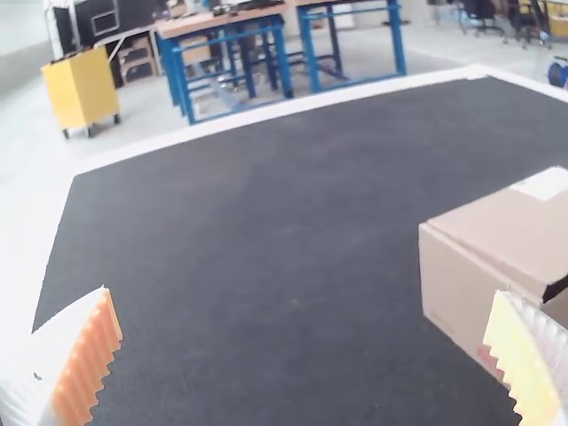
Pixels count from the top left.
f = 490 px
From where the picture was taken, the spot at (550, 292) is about 10 inches away.
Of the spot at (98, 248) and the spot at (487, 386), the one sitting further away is the spot at (98, 248).
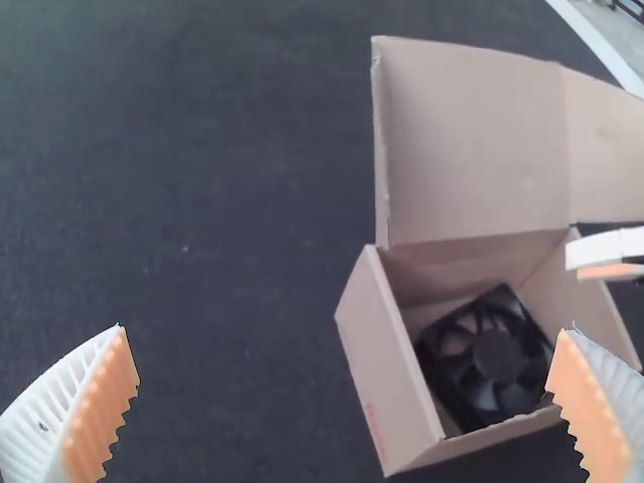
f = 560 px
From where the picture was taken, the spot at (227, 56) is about 22 inches away.
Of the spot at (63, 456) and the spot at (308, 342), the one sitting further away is the spot at (308, 342).
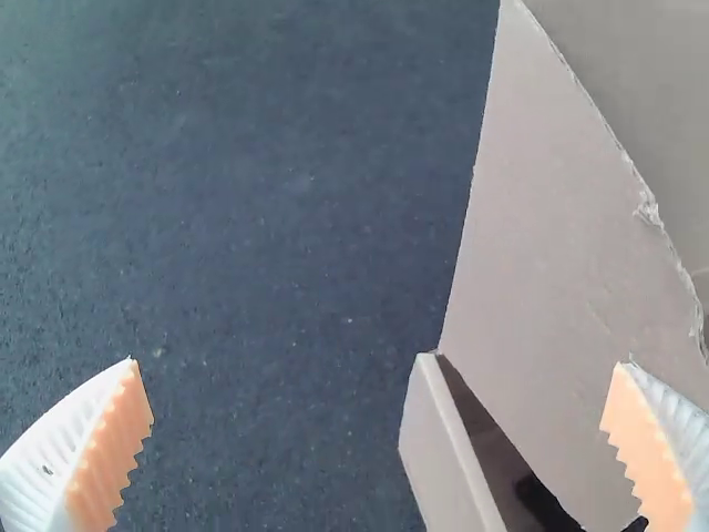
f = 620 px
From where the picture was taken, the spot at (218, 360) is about 11 inches away.
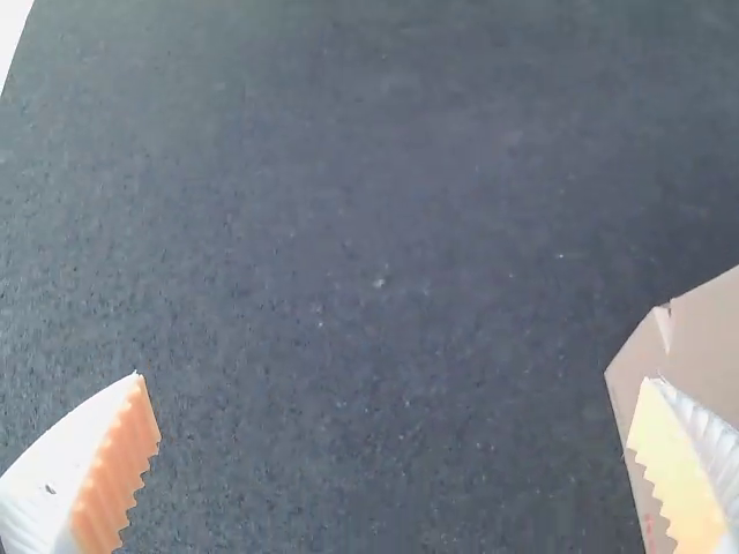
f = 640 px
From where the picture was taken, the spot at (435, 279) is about 13 inches away.
